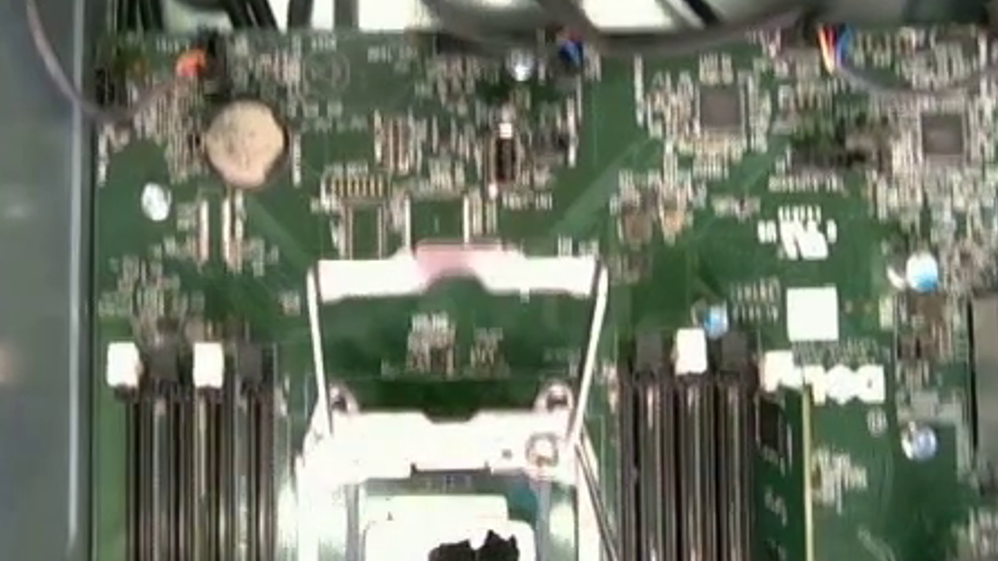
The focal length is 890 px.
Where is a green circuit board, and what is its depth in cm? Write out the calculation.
Location: (795, 234)
Edge pixels: (98, 373), (972, 381)
Span in pixels = sqrt((972 - 98)^2 + (381 - 373)^2) = 874 px
Real span: about 21.9 cm
Depth = focal length * real span / span in pixels = 890 * 21.9 / 874 = 22.3 cm
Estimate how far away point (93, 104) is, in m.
0.212
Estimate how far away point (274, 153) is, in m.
0.223
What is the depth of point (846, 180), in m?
0.229
